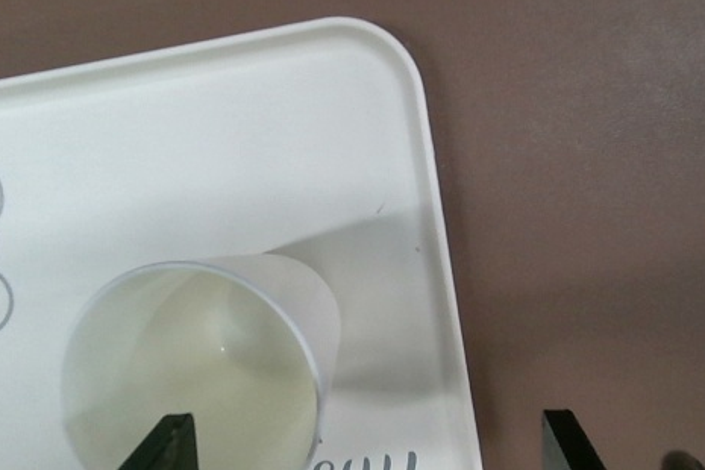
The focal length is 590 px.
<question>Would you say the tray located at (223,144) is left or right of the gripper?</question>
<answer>Left</answer>
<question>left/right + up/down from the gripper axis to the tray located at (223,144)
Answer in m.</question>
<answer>Left 0.063 m; up 0.076 m</answer>
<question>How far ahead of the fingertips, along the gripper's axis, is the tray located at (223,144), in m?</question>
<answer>About 0.086 m</answer>
